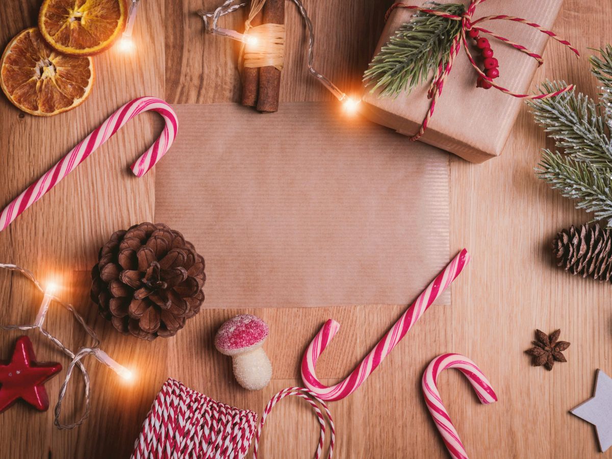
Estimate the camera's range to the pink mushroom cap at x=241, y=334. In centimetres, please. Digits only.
34.3

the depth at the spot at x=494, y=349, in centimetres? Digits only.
37.1

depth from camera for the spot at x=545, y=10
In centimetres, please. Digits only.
32.6

